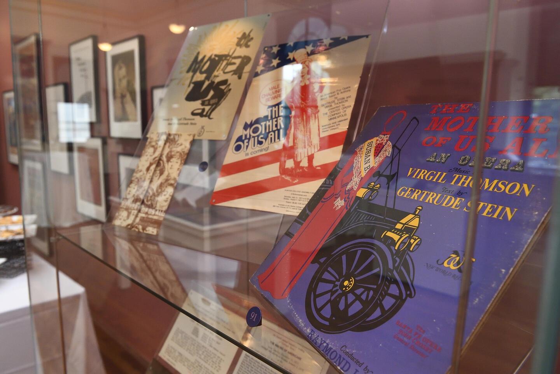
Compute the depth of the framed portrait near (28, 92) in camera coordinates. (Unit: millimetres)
Roughly 2495 mm.
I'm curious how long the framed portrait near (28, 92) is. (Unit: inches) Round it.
Roughly 23 in.
